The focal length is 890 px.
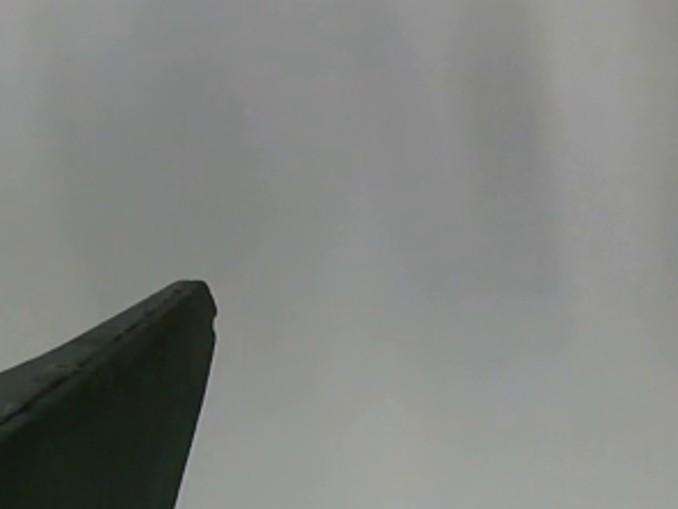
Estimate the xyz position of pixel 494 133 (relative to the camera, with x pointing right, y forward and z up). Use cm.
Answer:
(5.0, 28.0, 3.9)

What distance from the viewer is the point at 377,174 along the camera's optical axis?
0.924ft

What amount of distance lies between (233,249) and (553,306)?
10.4 centimetres

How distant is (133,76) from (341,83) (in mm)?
62

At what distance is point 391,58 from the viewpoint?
10.89 inches

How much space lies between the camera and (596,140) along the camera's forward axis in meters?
0.281

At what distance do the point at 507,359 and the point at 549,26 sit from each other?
0.109m

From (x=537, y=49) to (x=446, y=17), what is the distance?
3.1cm

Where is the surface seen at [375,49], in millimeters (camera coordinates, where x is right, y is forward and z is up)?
(12, 276, 64)

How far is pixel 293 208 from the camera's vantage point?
283mm

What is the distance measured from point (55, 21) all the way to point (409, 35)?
10.5 centimetres

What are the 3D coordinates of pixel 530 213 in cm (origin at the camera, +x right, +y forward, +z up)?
(6.2, 28.4, 1.3)

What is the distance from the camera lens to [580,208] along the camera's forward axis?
0.284 metres

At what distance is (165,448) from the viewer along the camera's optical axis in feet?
0.437

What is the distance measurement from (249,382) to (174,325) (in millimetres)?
158

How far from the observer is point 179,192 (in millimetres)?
282

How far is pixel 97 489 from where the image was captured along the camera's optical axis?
0.363 ft

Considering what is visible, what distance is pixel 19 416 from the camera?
95 millimetres
